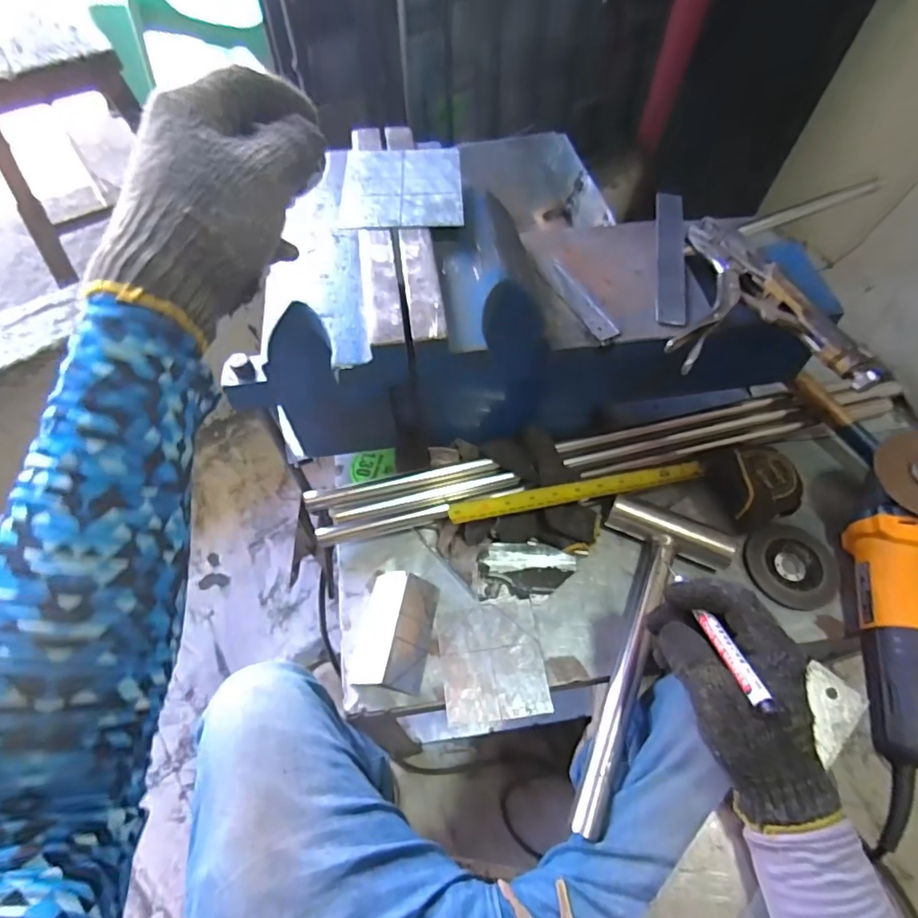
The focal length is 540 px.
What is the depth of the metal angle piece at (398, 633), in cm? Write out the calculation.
Opposite edges: (410, 573), (380, 687)
Physical size ≈ 10.9 cm
Size in the image = √((410 - 380)² + (687 - 573)²) = 118 px
Depth = focal length × physical size / size in the image = 540 × 10.9 / 118 = 49.9 cm
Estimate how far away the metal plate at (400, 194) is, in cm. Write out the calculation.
Opposite edges: (341, 191), (462, 187)
Physical size ≈ 9.6 cm
Size in the image = √((462 - 341)² + (191 - 187)²) = 121 px
Depth = focal length × physical size / size in the image = 540 × 9.6 / 121 = 42.8 cm
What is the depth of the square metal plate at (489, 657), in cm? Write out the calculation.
Opposite edges: (491, 602), (491, 730)
Physical size ≈ 11.7 cm
Size in the image = 730 - 602 = 128 px
Depth = focal length × physical size / size in the image = 540 × 11.7 / 128 = 49.4 cm
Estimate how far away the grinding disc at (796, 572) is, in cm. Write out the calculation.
Opposite edges: (744, 566), (837, 566)
Physical size ≈ 9.5 cm
Size in the image = 837 - 744 = 93 px
Depth = focal length × physical size / size in the image = 540 × 9.5 / 93 = 55.2 cm
